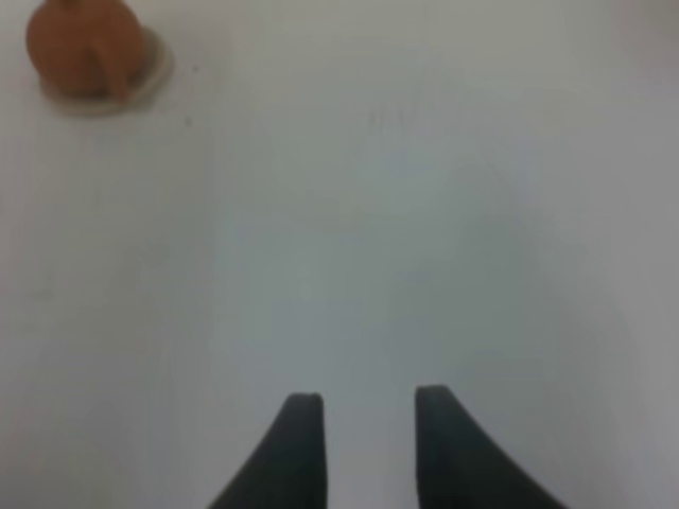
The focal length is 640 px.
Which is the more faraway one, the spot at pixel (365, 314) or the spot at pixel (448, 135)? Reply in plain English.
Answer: The spot at pixel (448, 135) is the more distant one.
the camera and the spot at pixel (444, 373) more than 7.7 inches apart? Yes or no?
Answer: Yes.
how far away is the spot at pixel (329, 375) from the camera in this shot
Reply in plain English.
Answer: 13.5 inches.
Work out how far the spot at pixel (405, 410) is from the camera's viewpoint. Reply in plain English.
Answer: Close to 13.0 inches.
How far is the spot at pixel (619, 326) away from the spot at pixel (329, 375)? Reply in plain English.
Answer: ~6.2 inches
